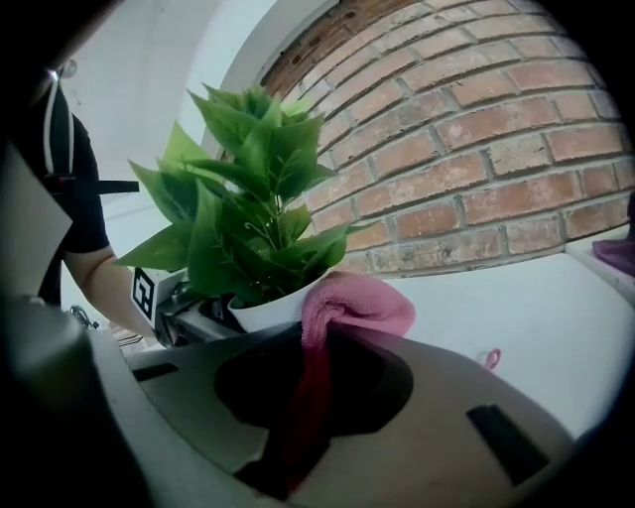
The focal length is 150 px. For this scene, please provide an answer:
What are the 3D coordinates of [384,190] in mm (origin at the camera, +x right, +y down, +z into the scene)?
(123, -116, 250)

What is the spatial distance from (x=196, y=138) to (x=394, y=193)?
35.53 inches

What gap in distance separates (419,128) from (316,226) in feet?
1.00

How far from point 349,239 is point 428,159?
0.22 meters

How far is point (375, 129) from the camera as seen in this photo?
0.22 metres

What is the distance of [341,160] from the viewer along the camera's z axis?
283mm

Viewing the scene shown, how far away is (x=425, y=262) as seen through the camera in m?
0.24

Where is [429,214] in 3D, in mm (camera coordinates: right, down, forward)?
(186, -63, 212)

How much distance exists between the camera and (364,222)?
0.30m

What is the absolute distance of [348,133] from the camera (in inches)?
9.94

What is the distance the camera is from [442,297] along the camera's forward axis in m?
0.19

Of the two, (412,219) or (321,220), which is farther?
(321,220)

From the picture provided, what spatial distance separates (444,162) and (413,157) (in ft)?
0.17

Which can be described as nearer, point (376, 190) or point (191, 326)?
point (191, 326)

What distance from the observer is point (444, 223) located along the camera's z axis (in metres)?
0.20

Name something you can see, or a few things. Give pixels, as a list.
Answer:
- leafy green plant (249, 219)
- white table (536, 299)
- pink cloth (366, 303)
- white pot (263, 315)
- brick wall (476, 160)

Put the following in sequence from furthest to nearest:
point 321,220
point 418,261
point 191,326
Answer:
point 321,220
point 418,261
point 191,326

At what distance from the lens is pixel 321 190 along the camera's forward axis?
0.34m
